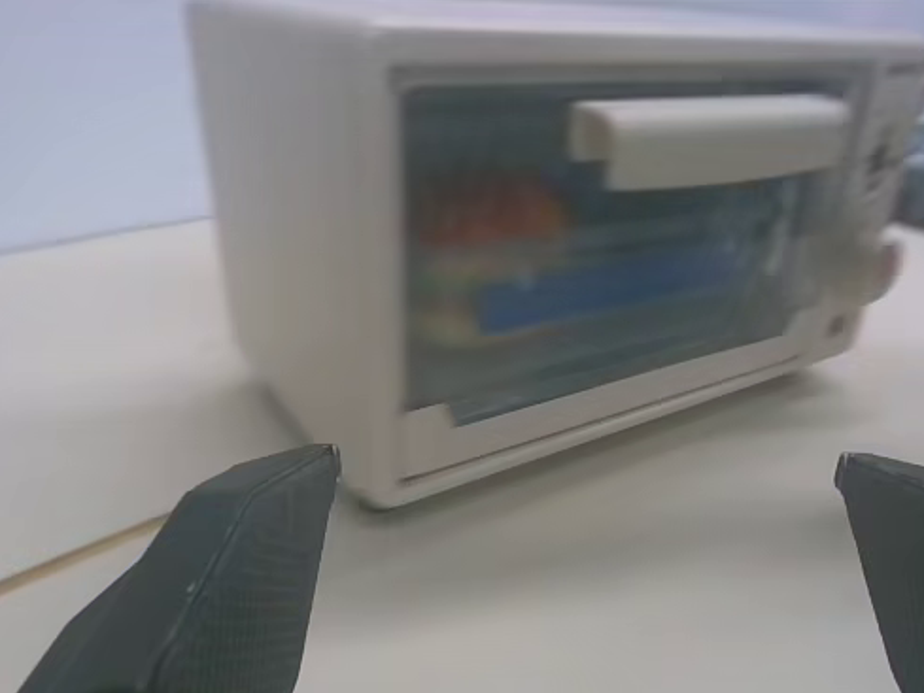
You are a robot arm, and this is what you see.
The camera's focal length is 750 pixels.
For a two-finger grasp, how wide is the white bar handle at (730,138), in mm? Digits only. 29
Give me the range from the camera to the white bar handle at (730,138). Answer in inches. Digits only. 10.3
